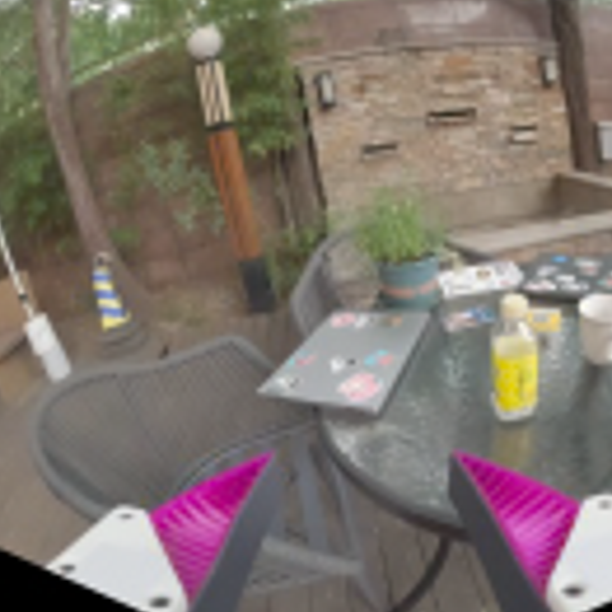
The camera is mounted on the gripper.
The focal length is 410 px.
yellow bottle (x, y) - <516, 371>
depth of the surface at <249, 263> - 9 feet
